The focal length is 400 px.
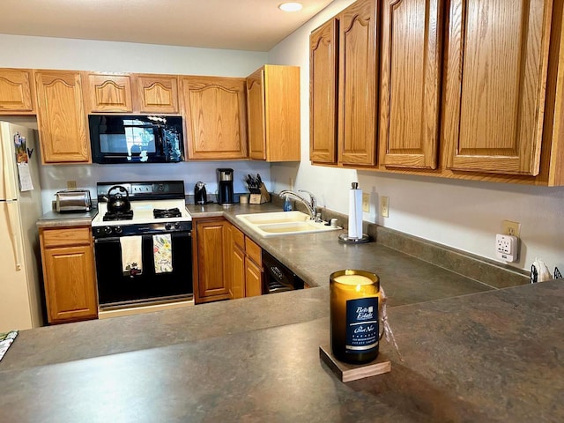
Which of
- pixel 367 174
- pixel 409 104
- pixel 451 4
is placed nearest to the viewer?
pixel 451 4

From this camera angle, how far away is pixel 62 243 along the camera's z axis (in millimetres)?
3023

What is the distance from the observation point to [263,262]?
2.29 m

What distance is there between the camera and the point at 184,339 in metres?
1.11

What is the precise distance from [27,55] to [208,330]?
334 cm

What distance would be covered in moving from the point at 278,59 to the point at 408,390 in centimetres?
345

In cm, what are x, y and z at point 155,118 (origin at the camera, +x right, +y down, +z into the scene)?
(-108, -79, 337)

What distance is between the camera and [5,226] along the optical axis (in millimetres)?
2719

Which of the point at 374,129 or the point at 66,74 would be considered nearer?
the point at 374,129

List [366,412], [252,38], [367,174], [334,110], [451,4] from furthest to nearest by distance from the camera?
[252,38] > [367,174] > [334,110] > [451,4] > [366,412]

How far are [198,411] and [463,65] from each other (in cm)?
113

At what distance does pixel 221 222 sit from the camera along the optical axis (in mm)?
3354

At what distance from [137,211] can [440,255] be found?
8.95 ft

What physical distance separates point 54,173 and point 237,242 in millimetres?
1871

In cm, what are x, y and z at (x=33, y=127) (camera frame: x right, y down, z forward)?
(-212, -72, 339)

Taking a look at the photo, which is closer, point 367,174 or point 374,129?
point 374,129

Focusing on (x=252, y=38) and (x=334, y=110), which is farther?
(x=252, y=38)

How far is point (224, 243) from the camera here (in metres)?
3.38

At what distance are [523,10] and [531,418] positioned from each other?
90 centimetres

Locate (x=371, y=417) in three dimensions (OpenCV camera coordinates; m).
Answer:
(0.14, 0.32, 0.62)

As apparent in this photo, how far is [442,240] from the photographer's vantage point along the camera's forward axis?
69.6 inches

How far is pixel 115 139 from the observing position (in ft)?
10.8

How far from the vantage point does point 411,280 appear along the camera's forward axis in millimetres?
1562
